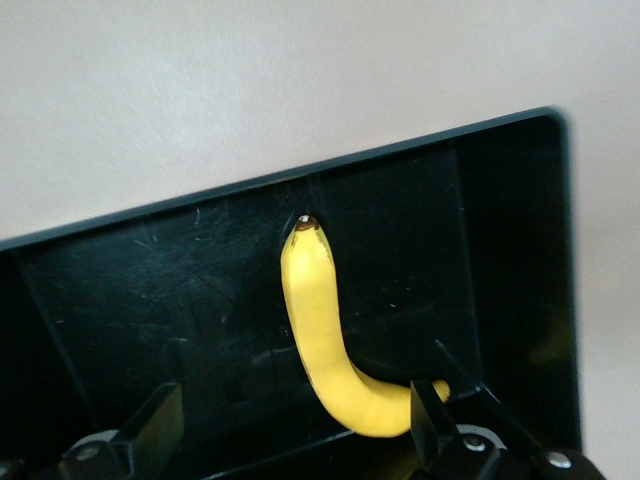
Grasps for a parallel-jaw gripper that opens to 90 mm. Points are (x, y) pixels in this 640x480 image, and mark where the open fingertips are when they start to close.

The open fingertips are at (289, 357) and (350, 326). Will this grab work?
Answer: Yes

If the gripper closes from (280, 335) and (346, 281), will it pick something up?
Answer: Yes

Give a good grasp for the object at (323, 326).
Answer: [[288, 361], [353, 325]]

